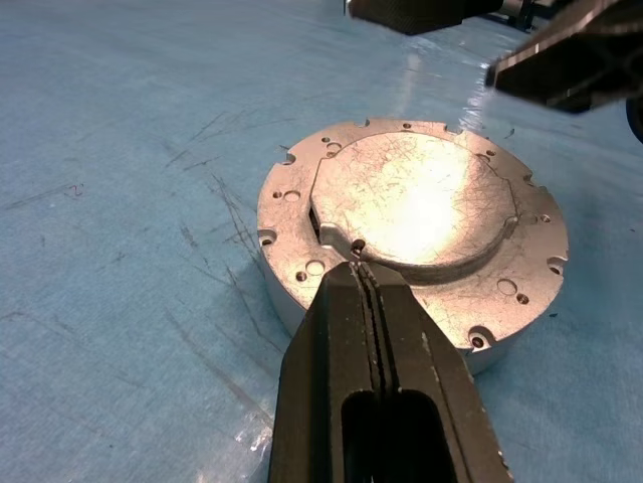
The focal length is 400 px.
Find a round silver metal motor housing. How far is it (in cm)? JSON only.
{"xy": [434, 203], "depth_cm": 12.0}
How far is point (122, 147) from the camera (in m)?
0.198
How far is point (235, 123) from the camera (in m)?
0.235
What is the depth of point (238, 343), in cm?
12.5
